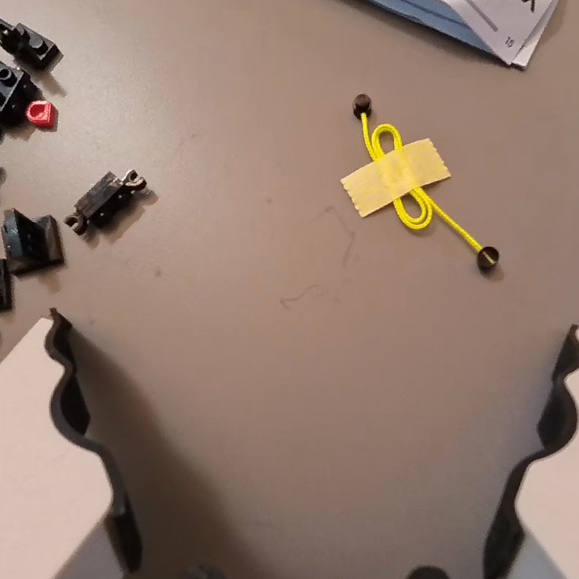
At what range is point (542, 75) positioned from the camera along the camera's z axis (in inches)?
6.40

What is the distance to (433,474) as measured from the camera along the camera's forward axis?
4.95 inches

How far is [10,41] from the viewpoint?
166 millimetres

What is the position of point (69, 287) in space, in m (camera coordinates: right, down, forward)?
(-0.070, 0.001, 0.149)

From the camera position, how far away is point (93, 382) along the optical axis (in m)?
0.140

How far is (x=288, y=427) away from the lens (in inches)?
5.22

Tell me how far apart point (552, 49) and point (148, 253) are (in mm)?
160

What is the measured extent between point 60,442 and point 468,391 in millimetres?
110

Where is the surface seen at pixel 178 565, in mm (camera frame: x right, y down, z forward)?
(-32, 80, 123)

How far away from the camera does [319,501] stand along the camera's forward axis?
0.126 meters

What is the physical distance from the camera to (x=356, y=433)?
131mm

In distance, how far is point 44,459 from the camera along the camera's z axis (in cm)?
7.7

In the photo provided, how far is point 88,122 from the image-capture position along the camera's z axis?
6.53 inches

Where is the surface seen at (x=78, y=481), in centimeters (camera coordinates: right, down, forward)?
(-3.4, 3.2, 7.2)
